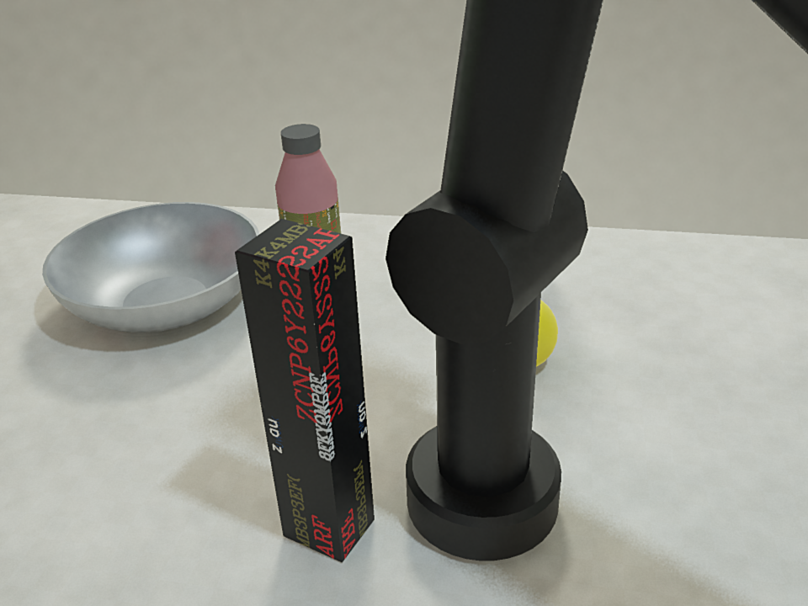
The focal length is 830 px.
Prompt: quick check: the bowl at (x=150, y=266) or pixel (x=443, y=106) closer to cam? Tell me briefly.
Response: The closer one is the bowl at (x=150, y=266).

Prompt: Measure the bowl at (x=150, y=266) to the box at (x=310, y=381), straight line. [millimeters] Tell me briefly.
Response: It's about 391 mm.

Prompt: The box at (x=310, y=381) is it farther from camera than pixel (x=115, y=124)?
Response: no

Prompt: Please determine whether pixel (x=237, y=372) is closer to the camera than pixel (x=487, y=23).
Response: no

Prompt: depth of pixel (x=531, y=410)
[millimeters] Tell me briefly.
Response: The camera is 452 mm from pixel (x=531, y=410).

